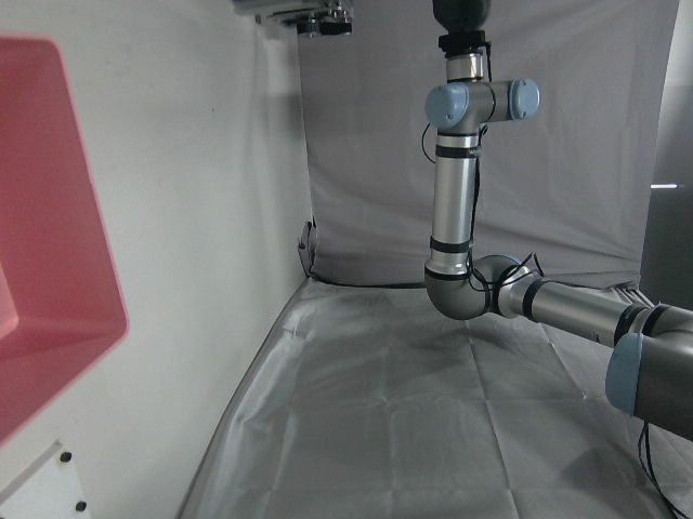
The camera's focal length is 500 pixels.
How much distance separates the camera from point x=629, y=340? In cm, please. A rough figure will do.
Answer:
It's roughly 72 cm from the lens.
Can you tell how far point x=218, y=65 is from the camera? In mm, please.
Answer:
About 859 mm.
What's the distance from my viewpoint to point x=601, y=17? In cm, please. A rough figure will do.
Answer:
It's about 121 cm away.
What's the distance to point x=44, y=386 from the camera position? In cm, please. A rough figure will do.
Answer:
Somewhere near 36 cm.
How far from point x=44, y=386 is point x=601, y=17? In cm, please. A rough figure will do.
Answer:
Somewhere around 137 cm.
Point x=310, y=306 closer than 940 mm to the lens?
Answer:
No
